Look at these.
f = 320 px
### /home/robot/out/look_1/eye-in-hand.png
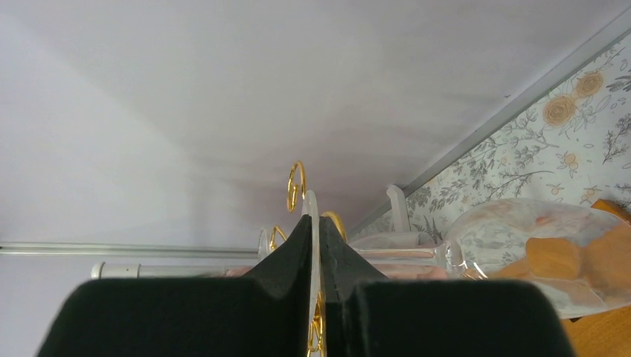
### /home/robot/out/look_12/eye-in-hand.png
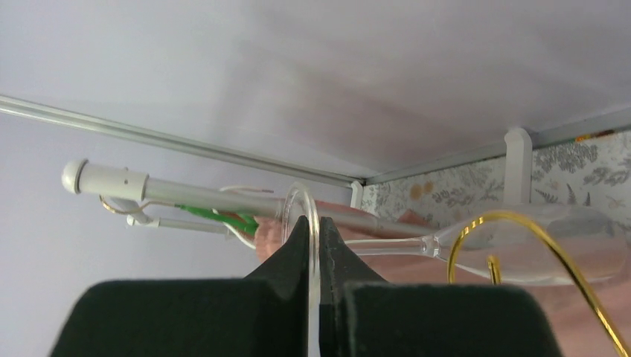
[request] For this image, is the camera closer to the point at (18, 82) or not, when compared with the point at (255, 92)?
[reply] No
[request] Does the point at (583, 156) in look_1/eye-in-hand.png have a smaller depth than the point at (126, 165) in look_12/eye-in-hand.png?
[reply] Yes
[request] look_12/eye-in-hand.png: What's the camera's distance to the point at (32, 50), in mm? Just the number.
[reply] 456
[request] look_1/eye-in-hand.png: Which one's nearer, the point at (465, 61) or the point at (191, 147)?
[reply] point at (465, 61)
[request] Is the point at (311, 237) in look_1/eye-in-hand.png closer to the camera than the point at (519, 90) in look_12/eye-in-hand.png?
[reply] Yes
